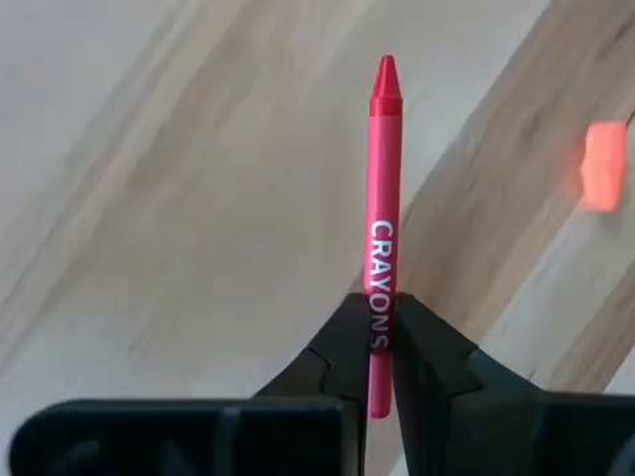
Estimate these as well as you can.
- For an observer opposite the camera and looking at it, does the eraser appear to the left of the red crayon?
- yes
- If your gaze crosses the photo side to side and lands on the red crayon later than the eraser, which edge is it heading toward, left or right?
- left
